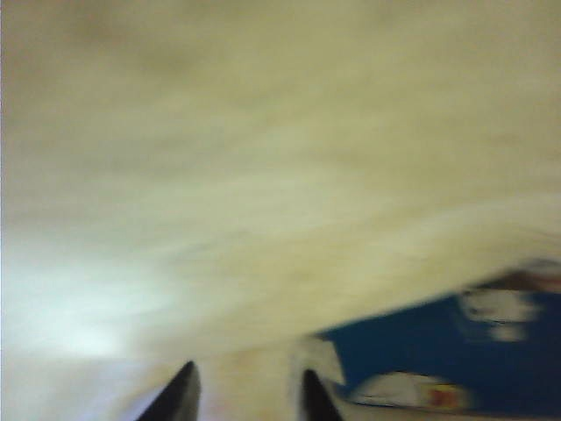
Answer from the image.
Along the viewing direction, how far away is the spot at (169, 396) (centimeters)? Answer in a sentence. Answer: From the viewpoint of this photo, the spot at (169, 396) is 8.2 centimeters away.
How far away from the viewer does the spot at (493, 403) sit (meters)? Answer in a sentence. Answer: The range from the camera to the spot at (493, 403) is 0.210 meters.
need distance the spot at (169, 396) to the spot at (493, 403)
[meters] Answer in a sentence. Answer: The distance separating the spot at (169, 396) and the spot at (493, 403) is roughly 0.195 meters.
